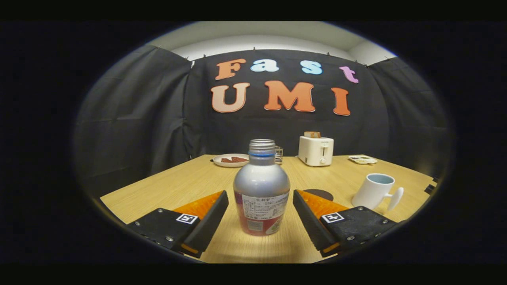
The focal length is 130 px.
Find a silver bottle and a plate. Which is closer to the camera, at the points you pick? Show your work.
Silver bottle: pixel (262, 186), depth: about 12.9 cm
Plate: pixel (231, 165), depth: about 52.5 cm
Depths: 12.9 < 52.5
Answer: silver bottle
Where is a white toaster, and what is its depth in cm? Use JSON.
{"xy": [315, 150], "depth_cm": 48.2}
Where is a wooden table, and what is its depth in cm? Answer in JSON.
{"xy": [190, 182], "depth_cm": 36.1}
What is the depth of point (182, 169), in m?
0.499
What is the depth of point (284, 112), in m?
0.770
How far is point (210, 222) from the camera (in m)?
0.085
